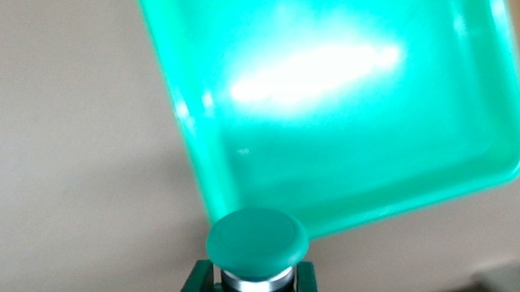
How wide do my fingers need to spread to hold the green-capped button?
37 mm
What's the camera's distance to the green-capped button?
127 mm
